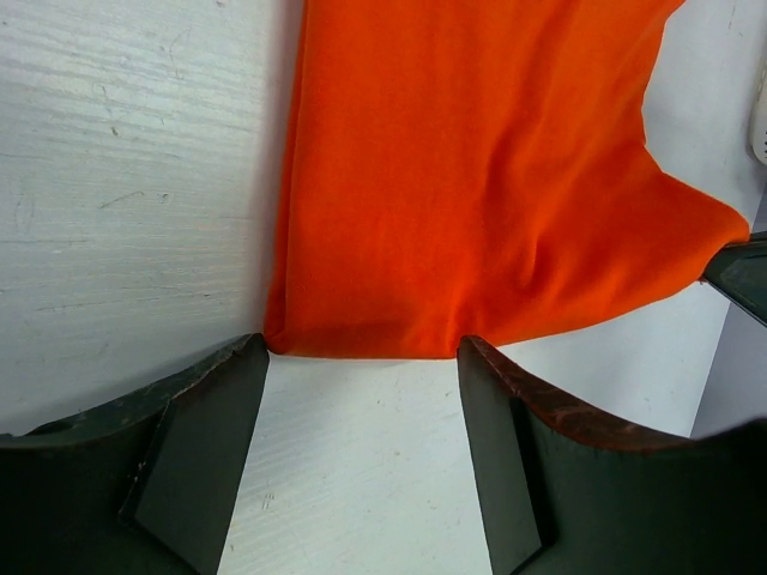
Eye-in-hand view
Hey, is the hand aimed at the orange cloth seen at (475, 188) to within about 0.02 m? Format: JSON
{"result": false}
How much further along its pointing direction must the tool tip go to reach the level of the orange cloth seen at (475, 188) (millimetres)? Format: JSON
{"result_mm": 71}
